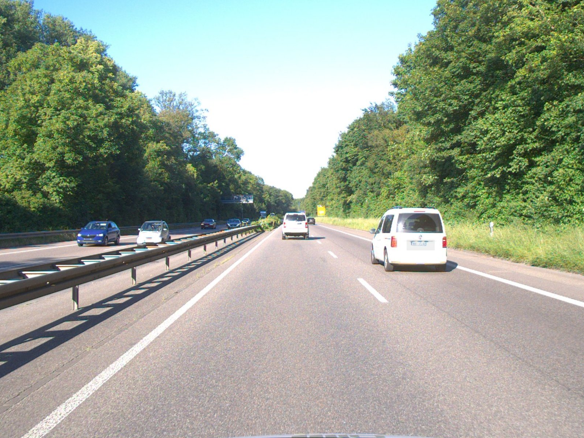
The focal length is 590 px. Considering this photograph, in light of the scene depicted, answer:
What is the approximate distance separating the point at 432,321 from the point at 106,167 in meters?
55.1

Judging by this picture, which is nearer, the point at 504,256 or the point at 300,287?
the point at 300,287

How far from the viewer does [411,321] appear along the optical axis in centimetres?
891

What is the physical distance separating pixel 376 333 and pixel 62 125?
43434 millimetres

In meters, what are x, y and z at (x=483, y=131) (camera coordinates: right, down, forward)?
(10.06, -4.38, 30.74)

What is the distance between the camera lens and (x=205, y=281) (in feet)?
45.7

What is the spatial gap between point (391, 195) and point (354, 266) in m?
60.3

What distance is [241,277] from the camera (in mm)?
15173

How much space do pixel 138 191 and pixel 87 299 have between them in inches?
2121

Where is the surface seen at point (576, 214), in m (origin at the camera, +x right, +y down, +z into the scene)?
(11.63, -0.19, 23.83)

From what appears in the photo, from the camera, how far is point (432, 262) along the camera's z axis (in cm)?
1550

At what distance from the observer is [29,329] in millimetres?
9016

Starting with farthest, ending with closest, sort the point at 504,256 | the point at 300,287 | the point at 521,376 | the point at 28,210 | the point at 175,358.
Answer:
the point at 28,210, the point at 504,256, the point at 300,287, the point at 175,358, the point at 521,376

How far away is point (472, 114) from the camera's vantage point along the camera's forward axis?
35.5 metres

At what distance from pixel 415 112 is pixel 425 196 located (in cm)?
1563

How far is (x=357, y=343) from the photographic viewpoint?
7298 mm

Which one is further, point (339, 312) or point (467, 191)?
point (467, 191)

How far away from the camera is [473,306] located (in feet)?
34.2

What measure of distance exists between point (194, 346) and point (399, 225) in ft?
31.6

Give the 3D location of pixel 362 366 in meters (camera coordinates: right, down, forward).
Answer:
(0.75, 1.48, 6.19)

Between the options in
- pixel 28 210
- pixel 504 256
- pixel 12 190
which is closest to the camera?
pixel 504 256

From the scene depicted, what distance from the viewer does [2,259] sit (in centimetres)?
2560
